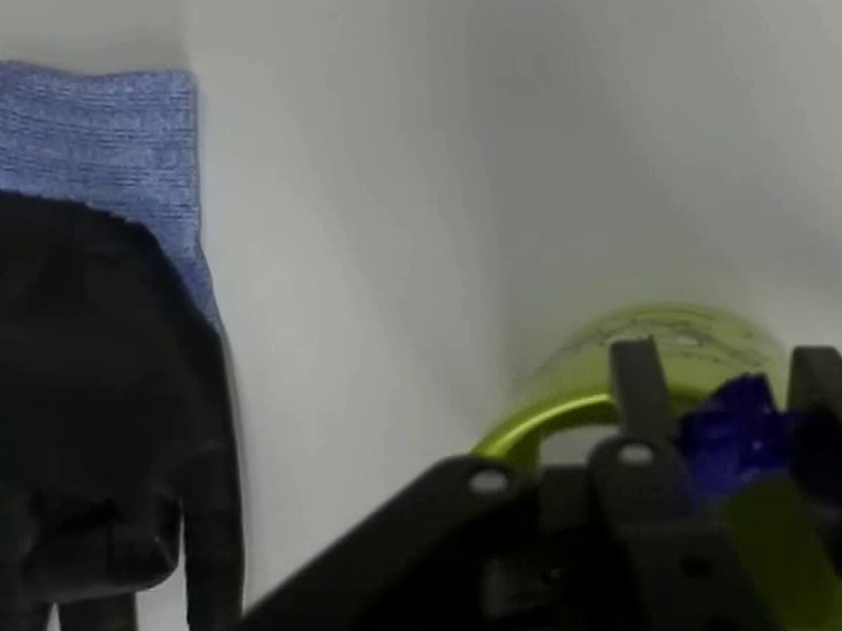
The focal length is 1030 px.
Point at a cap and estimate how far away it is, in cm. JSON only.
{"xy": [735, 434], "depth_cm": 17.0}
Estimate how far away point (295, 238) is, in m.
0.299
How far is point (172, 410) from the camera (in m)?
0.295
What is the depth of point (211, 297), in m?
0.304
